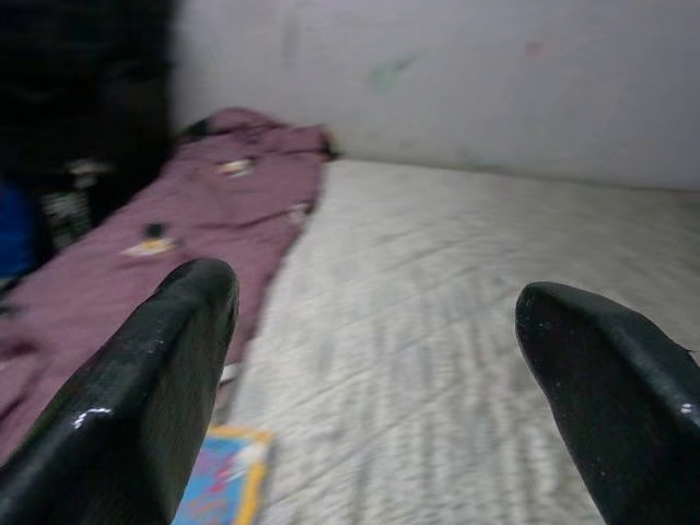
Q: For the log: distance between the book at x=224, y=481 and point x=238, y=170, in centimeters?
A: 90.3
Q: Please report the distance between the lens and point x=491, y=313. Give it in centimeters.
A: 76.8
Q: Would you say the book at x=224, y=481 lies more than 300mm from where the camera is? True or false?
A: True
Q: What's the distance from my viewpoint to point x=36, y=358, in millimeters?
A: 499
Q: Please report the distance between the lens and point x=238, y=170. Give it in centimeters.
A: 120.5
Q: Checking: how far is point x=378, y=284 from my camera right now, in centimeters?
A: 82.5
